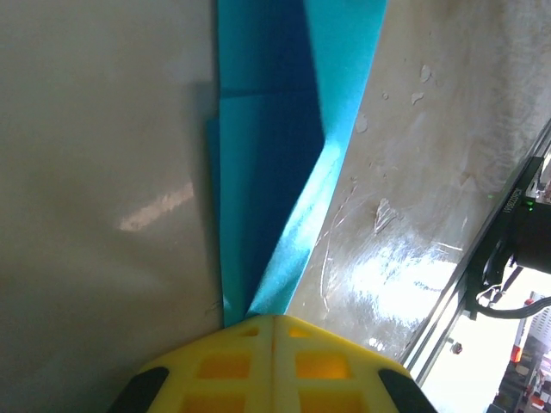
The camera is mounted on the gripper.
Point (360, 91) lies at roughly 3.3 inches from the camera.
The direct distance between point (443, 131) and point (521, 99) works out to 6.2 inches.
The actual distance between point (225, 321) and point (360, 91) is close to 2.6 inches.
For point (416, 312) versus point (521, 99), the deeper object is point (521, 99).
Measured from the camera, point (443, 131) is 6.2 inches away.
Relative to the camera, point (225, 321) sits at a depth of 3.2 inches.
